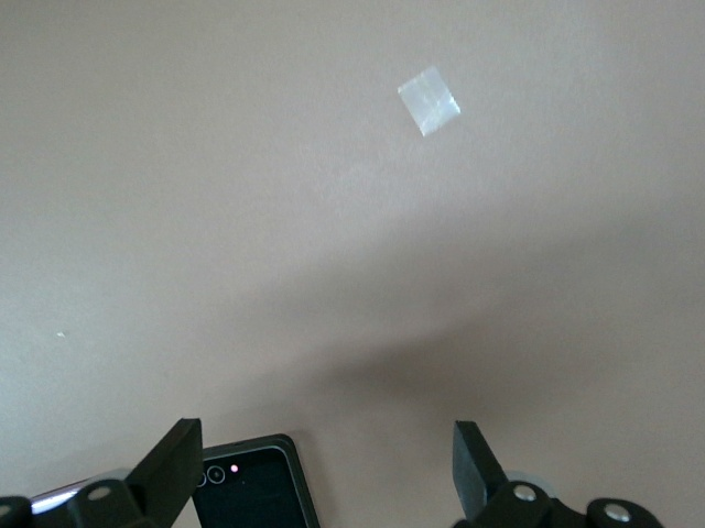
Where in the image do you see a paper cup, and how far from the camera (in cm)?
not found

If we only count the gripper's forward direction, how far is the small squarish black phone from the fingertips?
9.8 cm

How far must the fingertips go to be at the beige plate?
not in this picture

